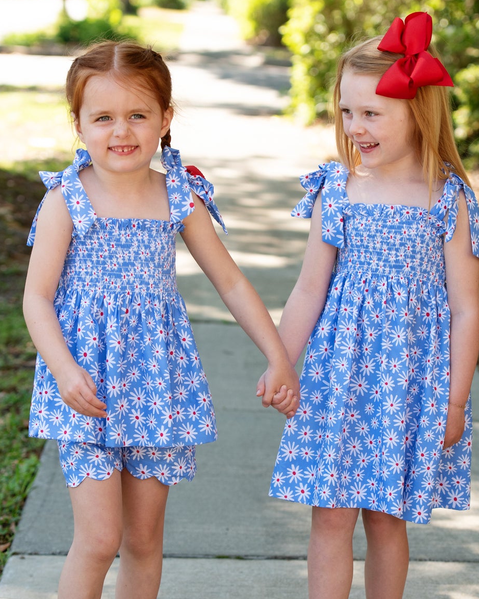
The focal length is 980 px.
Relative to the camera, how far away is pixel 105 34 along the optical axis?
8.96 feet

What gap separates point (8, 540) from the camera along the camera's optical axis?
10.9 ft

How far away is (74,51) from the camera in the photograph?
93.4 inches

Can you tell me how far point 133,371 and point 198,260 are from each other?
36 centimetres

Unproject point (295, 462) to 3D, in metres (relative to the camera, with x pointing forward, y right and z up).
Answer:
(2.43, 0.14, -0.41)

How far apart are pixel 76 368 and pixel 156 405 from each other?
8.4 inches

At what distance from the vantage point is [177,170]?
2427 mm

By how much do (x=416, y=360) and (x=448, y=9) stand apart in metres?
9.54

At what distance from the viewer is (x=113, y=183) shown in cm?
235

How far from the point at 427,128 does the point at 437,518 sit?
5.53 feet

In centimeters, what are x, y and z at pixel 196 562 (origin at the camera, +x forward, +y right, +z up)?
(314, -14, -84)

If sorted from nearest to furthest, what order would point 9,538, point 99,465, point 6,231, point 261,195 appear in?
point 99,465 → point 9,538 → point 6,231 → point 261,195

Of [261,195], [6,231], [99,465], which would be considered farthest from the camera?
[261,195]

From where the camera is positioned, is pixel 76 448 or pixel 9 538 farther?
pixel 9 538

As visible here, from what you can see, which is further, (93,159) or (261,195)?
(261,195)

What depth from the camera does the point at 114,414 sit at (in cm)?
226

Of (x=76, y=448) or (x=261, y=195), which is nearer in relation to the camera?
(x=76, y=448)

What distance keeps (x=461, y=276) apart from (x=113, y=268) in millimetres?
861

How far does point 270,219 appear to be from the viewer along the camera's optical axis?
292 inches

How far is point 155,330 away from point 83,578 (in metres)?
0.60

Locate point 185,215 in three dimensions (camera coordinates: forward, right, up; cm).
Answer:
(236, -13, 20)

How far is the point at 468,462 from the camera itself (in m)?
2.52

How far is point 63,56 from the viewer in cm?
1871
